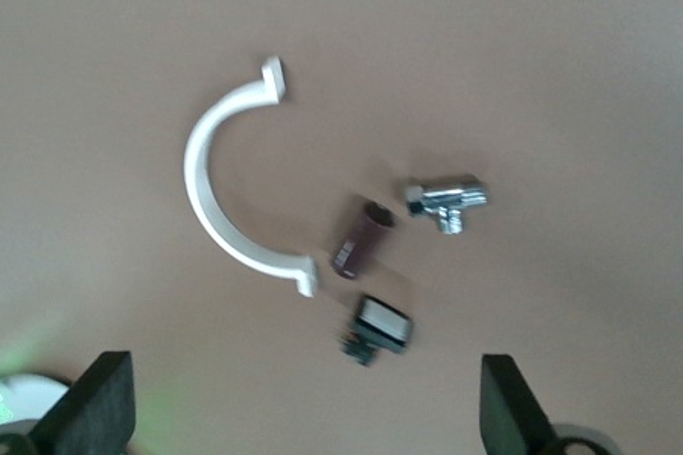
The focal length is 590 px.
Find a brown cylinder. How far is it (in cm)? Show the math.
Pixel: (371, 225)
Edges: (339, 272), (384, 207)
Size in pixels = √((384 - 339)² + (272 - 207)²) = 79 px
Real size ≈ 6.5 cm
Distance from the camera = focal length × real size / size in pixels = 590 × 6.5 / 79 = 48.5 cm
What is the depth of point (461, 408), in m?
0.546
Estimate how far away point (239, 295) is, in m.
0.545
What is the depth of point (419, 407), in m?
0.555
